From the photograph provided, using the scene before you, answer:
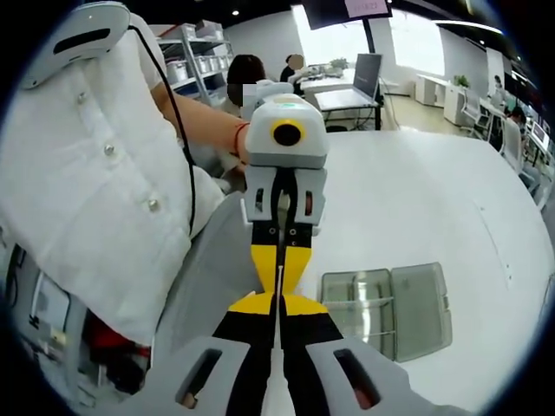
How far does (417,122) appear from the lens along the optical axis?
212.7 cm

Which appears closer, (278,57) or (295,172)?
(295,172)

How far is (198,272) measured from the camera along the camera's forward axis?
0.248 metres

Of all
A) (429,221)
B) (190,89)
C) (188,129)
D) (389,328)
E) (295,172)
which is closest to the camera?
(295,172)

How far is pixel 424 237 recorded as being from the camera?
12.02 inches

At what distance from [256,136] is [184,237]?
0.159m

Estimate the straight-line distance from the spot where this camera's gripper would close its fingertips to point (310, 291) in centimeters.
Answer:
20.6

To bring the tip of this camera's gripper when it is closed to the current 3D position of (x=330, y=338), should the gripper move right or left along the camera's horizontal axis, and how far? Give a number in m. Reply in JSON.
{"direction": "right", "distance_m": 0.017}

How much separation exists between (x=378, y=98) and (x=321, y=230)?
2.538 feet

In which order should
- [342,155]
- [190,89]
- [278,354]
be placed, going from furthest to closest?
[190,89]
[342,155]
[278,354]

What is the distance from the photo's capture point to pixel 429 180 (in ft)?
1.317

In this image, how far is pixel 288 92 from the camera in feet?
0.508

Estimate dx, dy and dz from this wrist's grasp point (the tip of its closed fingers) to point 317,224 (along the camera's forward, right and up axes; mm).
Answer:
(32, 30, 52)

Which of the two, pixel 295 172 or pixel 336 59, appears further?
pixel 336 59

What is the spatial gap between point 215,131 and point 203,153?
0.926 m

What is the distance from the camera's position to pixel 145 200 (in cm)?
16.7

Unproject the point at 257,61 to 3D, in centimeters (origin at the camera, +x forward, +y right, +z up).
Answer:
(62.4, -9.6, 69.0)

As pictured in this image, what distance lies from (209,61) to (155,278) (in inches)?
101.77

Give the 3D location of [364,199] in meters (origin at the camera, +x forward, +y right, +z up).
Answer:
(0.421, 0.215, 0.031)

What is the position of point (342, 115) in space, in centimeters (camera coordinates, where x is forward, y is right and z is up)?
(230.2, 94.4, 141.2)

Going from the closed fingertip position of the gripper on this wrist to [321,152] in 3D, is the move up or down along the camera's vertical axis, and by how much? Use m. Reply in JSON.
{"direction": "up", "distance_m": 0.115}

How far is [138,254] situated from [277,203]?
162mm

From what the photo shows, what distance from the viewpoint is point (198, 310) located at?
0.228 m

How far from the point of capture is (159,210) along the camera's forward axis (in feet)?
0.599

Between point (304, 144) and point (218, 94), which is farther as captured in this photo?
point (218, 94)

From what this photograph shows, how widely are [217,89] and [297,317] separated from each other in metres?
2.922

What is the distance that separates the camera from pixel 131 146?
0.496 ft
